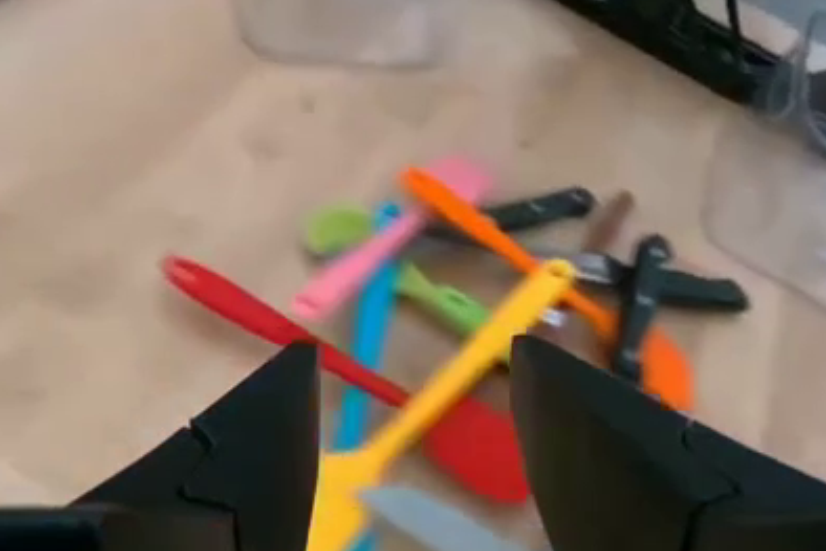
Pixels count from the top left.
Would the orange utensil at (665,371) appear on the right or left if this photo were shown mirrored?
Left
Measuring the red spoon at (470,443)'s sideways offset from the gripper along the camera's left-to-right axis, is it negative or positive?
Positive
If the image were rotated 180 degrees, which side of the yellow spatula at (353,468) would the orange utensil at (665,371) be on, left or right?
Left
